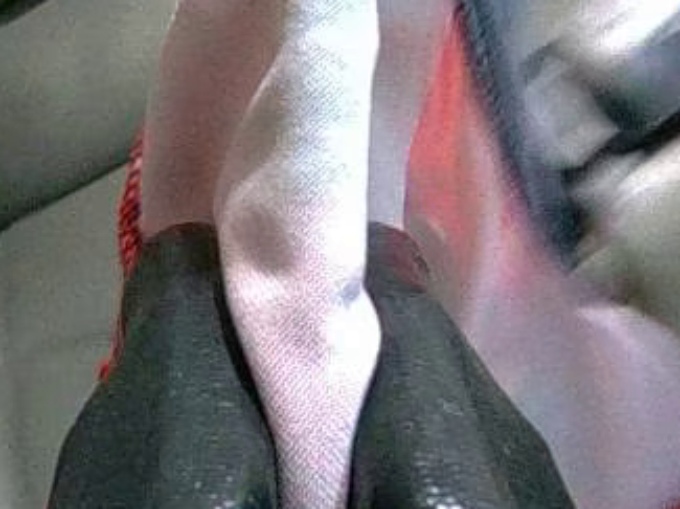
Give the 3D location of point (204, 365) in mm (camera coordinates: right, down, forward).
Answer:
(-10, 8, 64)

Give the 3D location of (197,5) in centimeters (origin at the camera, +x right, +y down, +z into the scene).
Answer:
(-1.6, -2.8, 9.2)

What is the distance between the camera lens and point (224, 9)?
9.0 centimetres

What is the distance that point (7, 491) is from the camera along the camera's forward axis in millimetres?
660

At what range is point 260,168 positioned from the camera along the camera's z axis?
74mm

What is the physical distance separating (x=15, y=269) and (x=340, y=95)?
0.866 metres

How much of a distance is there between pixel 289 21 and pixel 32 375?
29.45 inches

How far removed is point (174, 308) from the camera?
0.228 ft

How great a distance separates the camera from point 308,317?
0.066 meters

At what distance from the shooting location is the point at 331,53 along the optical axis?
0.077m

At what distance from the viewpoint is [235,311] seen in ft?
0.224

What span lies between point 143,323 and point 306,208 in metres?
0.017

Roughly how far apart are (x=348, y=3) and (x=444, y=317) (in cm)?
3.1

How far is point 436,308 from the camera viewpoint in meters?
0.074

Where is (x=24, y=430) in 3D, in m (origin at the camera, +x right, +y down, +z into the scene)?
(-0.272, 0.152, 0.711)

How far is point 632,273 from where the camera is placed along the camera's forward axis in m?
0.732
